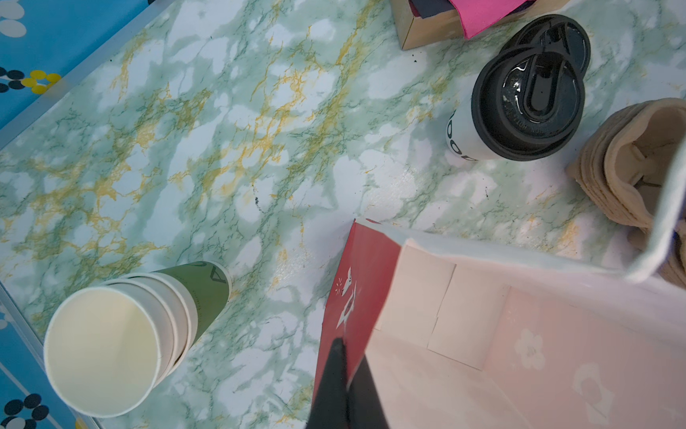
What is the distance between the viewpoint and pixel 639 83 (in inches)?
12.47

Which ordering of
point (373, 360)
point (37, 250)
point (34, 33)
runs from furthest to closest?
1. point (37, 250)
2. point (34, 33)
3. point (373, 360)

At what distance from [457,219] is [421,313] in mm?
114

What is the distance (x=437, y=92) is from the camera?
0.323 m

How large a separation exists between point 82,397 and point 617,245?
55.2 centimetres

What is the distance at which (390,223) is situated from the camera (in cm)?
33.4

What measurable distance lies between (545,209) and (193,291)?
40.3cm

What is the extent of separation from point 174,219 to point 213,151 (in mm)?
95

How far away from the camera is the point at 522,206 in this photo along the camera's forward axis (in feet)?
1.077

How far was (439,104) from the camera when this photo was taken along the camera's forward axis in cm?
32.4

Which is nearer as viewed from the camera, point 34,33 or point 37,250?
point 34,33

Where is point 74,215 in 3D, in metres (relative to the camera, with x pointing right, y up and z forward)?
(-0.342, 0.000, 0.341)

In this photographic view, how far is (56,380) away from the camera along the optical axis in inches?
8.03

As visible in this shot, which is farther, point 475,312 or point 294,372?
point 294,372

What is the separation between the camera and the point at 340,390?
7.1 centimetres

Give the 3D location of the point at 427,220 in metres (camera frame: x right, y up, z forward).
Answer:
(0.106, -0.005, 0.332)

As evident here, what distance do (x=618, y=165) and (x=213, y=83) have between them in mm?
482

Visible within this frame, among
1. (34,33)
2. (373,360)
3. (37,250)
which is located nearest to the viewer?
(373,360)

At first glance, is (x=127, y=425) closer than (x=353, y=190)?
No

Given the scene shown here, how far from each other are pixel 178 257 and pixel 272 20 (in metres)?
0.303

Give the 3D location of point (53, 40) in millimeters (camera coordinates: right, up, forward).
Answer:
(-353, 197, 314)

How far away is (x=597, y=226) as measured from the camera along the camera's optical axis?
0.327 meters

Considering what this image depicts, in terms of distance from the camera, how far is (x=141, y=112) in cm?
33.2
